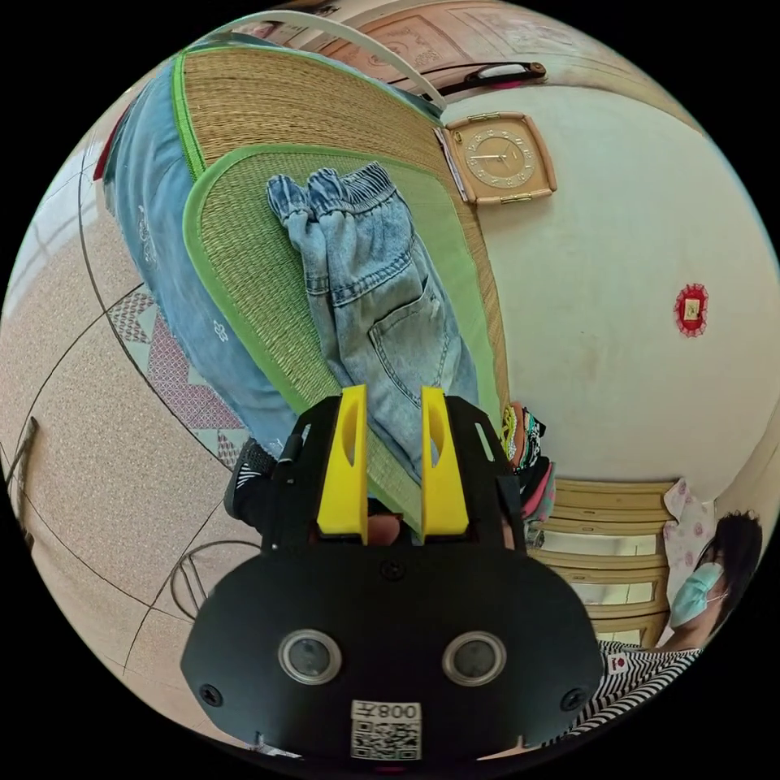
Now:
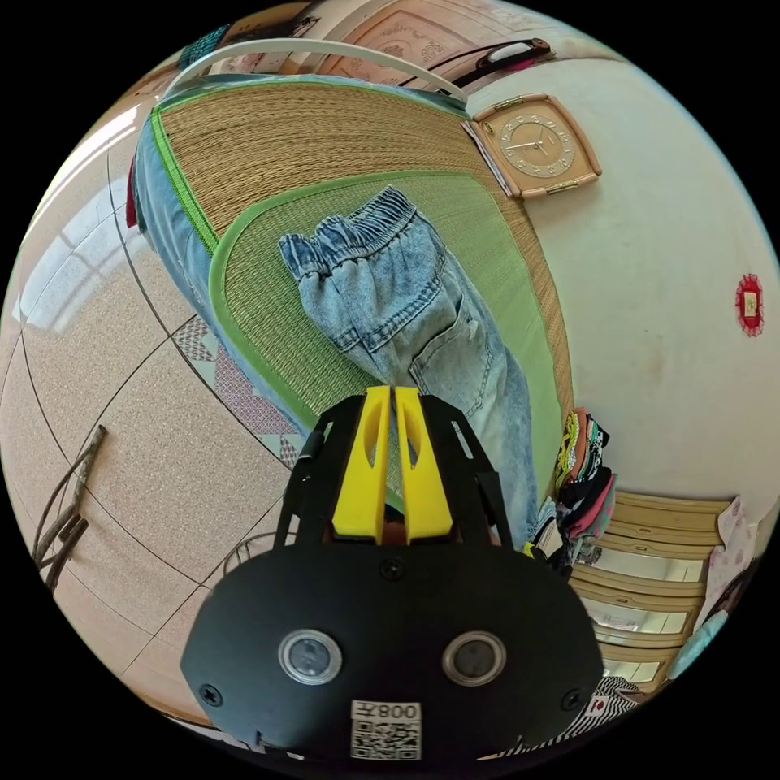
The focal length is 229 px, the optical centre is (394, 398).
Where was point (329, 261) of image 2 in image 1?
[318, 208]
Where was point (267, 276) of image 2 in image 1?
[248, 213]
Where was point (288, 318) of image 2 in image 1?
[262, 260]
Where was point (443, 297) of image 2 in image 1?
[413, 270]
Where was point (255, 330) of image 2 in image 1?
[226, 264]
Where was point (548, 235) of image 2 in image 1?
[495, 241]
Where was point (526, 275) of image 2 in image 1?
[474, 273]
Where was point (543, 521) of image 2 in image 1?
hidden
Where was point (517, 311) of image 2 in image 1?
[466, 304]
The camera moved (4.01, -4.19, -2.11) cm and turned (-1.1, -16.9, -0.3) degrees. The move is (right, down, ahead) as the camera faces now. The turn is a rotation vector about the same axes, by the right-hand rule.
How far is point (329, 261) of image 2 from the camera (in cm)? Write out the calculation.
Match in image 1: (318, 208)
Lens distortion: too large to triangulate
Estimated depth ≈ 17.7 cm
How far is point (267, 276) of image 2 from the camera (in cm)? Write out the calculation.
Match in image 1: (248, 213)
Lens distortion: too large to triangulate
Estimated depth ≈ 17.6 cm
